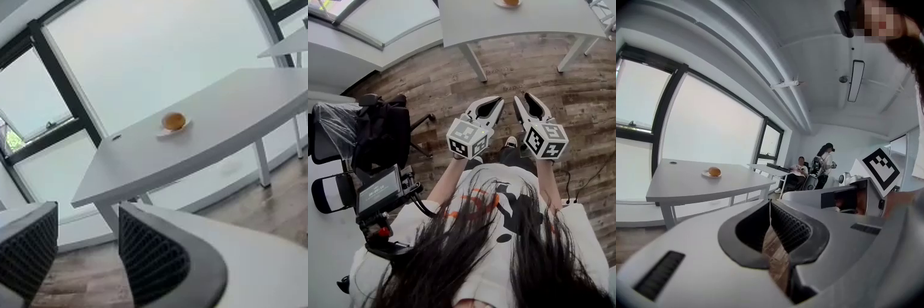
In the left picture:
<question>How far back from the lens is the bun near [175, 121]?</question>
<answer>0.66 m.</answer>
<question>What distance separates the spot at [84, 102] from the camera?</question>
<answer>1.25 m.</answer>
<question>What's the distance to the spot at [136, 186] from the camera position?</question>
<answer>0.52 m.</answer>
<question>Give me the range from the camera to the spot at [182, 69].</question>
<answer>1.34 m.</answer>
